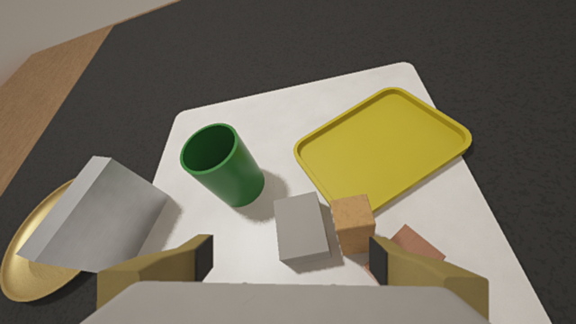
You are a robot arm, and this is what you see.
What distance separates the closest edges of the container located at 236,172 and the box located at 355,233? 3.9in
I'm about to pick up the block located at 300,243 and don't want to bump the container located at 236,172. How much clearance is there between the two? 1.3in
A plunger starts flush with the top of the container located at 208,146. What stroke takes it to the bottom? 3.1in
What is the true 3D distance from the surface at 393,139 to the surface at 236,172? 7.2in
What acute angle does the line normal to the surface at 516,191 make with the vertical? 0 deg
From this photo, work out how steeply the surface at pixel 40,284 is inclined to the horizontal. 17 deg
